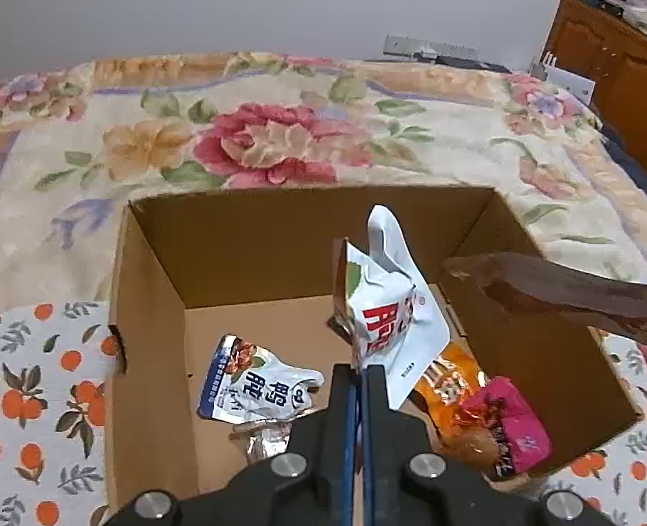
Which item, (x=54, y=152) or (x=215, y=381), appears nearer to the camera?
(x=215, y=381)

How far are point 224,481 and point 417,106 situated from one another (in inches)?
28.54

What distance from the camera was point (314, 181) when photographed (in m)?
0.585

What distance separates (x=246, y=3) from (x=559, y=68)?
126.5 centimetres

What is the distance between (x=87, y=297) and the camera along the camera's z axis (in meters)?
0.395

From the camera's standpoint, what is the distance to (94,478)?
267 millimetres

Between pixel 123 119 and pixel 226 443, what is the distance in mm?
571

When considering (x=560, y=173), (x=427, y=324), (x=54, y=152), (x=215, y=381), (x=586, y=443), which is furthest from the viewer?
(x=560, y=173)

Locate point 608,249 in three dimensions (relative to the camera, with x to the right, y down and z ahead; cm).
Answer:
(43.4, -2.1, 56.8)

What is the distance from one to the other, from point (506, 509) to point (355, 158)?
61.2 centimetres

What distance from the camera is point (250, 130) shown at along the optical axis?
0.660 metres

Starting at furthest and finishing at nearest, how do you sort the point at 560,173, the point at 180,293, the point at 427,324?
the point at 560,173 > the point at 180,293 > the point at 427,324

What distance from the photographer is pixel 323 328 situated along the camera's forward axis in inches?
15.36

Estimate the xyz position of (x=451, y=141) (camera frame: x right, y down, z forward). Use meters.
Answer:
(0.220, -0.212, 0.718)

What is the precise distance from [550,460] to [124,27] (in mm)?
1700

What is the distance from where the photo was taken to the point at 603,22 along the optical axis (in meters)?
1.282

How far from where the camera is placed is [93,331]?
35.4cm

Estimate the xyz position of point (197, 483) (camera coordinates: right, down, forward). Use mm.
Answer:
(-93, 157, 277)

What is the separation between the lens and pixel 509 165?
694mm

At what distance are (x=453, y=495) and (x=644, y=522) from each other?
0.390 meters

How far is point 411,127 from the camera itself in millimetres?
730

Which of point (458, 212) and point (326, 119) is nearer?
point (458, 212)

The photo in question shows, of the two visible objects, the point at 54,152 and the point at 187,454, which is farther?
the point at 54,152
